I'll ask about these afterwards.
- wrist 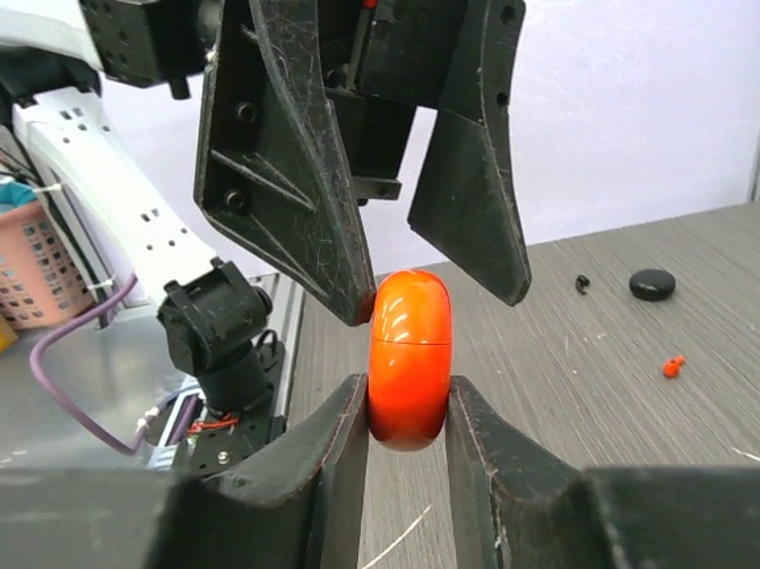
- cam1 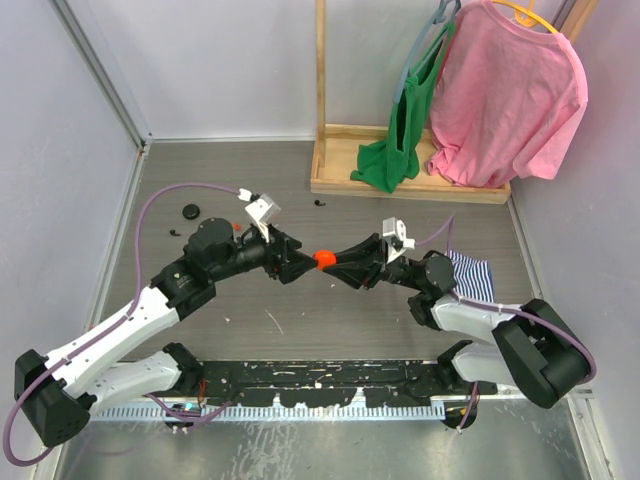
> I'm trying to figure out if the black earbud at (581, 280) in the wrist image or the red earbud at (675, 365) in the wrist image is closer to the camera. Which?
the red earbud
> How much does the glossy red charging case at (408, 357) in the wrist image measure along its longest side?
0.045 metres
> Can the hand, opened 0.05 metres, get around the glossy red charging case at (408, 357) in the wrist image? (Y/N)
Y
